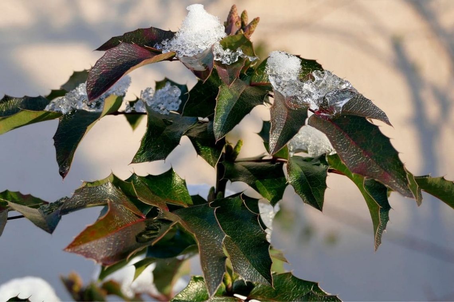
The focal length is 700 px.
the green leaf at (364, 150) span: 0.063 metres
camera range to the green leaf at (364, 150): 0.347 metres
